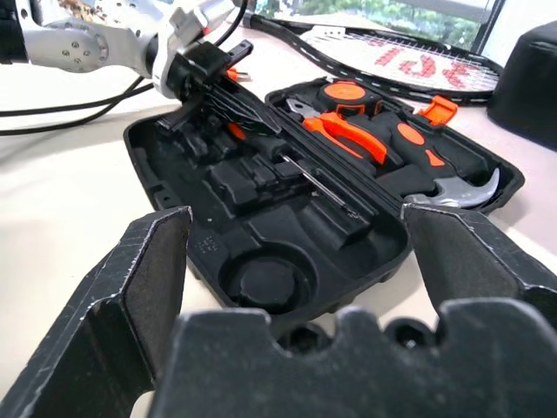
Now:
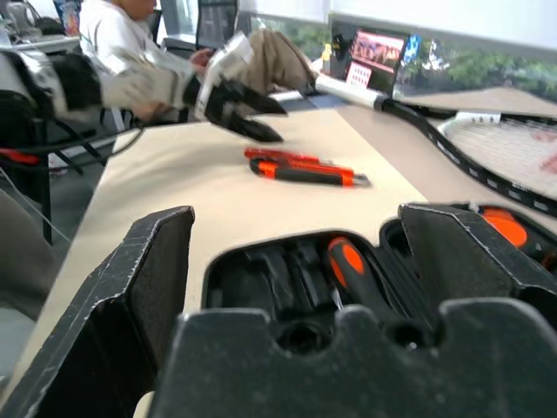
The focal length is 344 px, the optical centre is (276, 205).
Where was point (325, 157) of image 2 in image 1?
hidden
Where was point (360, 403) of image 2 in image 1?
on the gripper
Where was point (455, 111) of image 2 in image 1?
[311, 25]
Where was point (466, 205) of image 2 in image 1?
[327, 78]
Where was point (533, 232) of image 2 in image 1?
[370, 92]
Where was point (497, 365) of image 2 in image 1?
on the gripper
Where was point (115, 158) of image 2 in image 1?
out of view
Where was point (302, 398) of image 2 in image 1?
on the gripper
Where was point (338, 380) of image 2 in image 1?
on the gripper
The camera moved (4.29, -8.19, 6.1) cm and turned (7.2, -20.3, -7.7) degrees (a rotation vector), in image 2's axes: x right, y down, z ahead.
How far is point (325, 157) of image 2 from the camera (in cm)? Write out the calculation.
In image 1: hidden, so can't triangulate
Depth by eye ≈ 47.8 cm
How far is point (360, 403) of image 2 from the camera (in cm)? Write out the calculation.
In image 1: it moves with the camera, so can't triangulate
Depth by eye ≈ 3.9 cm
